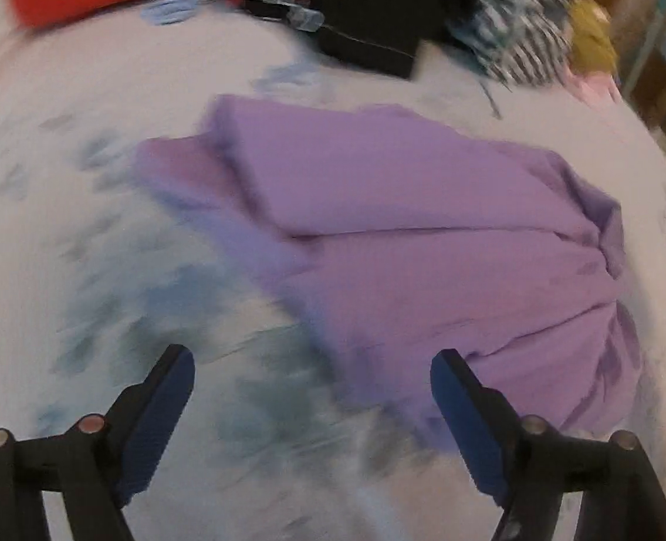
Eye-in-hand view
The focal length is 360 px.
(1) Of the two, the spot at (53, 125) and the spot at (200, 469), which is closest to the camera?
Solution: spot at (200, 469)
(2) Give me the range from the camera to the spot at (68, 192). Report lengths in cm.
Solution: 16.9
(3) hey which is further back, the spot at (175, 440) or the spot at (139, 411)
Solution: spot at (175, 440)
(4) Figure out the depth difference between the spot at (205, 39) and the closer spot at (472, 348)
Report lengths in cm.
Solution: 7.3
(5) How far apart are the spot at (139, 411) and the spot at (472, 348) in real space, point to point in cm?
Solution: 15.2
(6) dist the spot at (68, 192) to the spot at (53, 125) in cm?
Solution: 7.0
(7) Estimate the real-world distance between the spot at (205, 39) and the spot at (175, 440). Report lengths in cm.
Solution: 29.1
